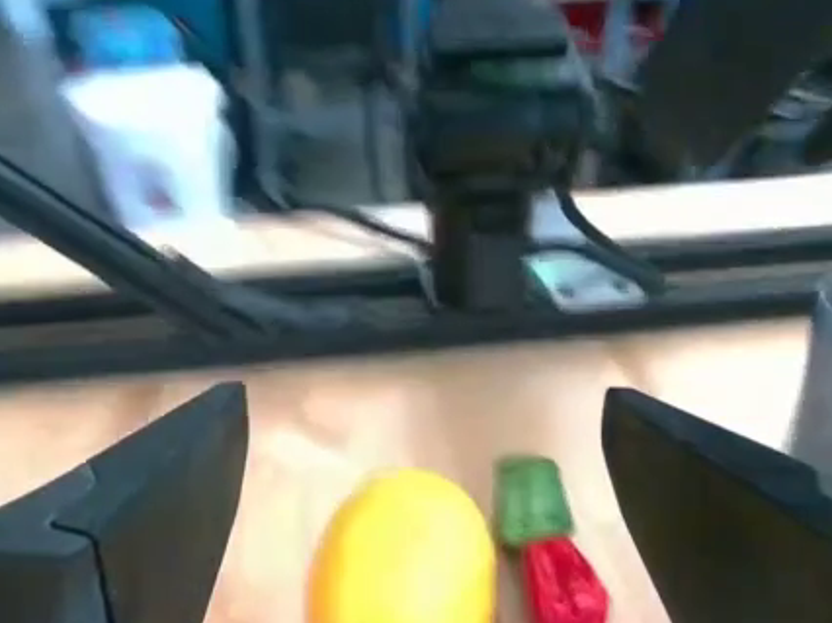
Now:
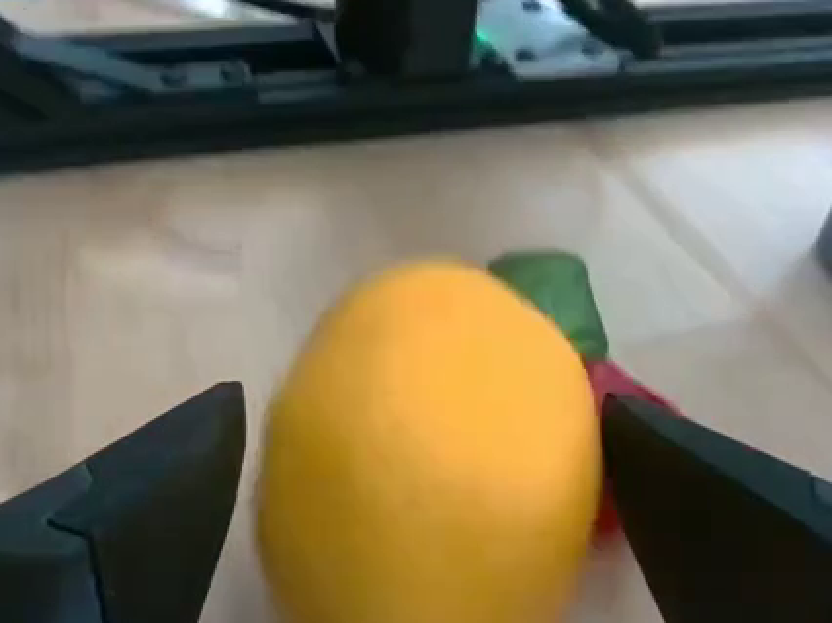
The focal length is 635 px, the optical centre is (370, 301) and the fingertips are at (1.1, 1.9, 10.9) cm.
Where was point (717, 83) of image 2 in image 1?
[721, 308]
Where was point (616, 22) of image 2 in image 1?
[637, 269]
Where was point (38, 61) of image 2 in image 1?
[230, 305]
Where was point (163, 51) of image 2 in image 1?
[308, 290]
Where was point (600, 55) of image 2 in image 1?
[629, 291]
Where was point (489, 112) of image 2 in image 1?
[543, 331]
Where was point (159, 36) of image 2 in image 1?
[308, 276]
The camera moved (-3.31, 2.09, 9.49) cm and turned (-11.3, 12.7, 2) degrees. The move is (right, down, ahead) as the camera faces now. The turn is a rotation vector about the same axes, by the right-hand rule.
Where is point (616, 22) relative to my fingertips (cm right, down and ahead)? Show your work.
In image 1: (637, 269)
Lens distortion: small
Without the rotation = (637, 269) rotated by (11.3, -12.7, -2) degrees = (485, 140)
Disparity in x = 485 - 616 = -131 px
Pixels from centre = 485 - 370 = 115 px
Depth = (focal length × move right - pixels from centre × move ahead) / disparity = (635 × (-3.31) - 115 × 9.49) / (-131) = (-2101.85 - 1091.35) / (-131) = -3193.2 / (-131) = 24.4 cm
Right of the camera = (x - centre x) × depth / focal length = (616 - 370) × 24.4 / 635 = 9.5 cm
Down from the camera = (y - centre y) × depth / focal length = (22 - 301) × 24.4 / 635 = -10.7 cm
From the fingertips = (right, down, depth) - fingertips = (9.5, -10.7, 24.4) - (1.1, 1.9, 10.9) = (8.4, -12.6, 13.5) cm
Between the fingers? no
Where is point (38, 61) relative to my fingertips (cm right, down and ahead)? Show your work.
In image 1: (230, 305)
Lens distortion: small
Without the rotation = (230, 305) rotated by (11.3, -12.7, -2) degrees = (65, 181)
Disparity in y = 181 - 61 = 120 px
Pixels from centre = 181 - 301 = -120 px
Depth = (focal length × move down - pixels from centre × move ahead) / disparity = (635 × 2.09 - (-120) × 9.49) / 120 = (1327.15 - (-1138.8)) / 120 = 2465.95 / 120 = 20.5 cm
Right of the camera ≈ -10.8 cm
Down from the camera ≈ -7.9 cm
From the fingertips = (right, down, depth) - fingertips = (-10.8, -7.9, 20.5) - (1.1, 1.9, 10.9) = (-11.9, -9.8, 9.6) cm
Between the fingers? no
